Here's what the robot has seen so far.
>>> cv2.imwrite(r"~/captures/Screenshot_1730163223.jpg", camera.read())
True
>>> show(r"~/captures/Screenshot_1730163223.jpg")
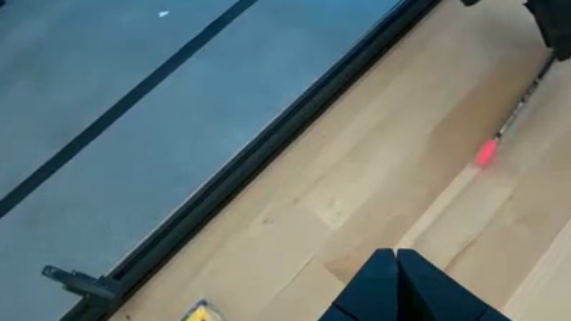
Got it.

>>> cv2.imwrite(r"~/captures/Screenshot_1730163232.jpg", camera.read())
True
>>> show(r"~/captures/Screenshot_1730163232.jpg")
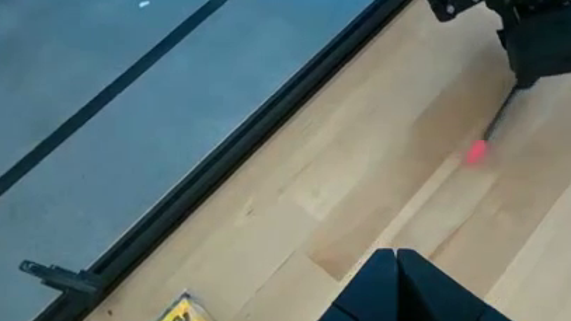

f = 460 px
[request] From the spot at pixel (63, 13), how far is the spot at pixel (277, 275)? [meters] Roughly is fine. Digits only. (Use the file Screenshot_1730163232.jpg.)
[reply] 2.1
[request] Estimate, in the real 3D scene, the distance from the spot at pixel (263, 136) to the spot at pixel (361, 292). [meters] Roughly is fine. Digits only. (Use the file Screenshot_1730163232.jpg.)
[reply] 0.4
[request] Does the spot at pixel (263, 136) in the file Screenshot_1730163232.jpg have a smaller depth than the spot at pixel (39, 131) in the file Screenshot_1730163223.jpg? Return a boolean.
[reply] true
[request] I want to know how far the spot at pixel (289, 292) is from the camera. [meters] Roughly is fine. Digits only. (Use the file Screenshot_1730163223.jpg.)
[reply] 0.4
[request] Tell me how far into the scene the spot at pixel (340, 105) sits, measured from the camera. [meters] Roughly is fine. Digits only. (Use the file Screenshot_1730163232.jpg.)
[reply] 0.4
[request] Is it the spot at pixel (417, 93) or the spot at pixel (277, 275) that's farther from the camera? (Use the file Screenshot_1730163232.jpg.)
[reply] spot at pixel (417, 93)
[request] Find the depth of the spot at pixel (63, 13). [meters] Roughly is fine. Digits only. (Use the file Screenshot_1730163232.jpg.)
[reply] 2.1
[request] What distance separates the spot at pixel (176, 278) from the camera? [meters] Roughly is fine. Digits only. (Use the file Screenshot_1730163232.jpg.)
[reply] 0.4
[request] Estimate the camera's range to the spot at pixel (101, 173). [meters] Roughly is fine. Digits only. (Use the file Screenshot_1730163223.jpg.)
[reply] 1.6
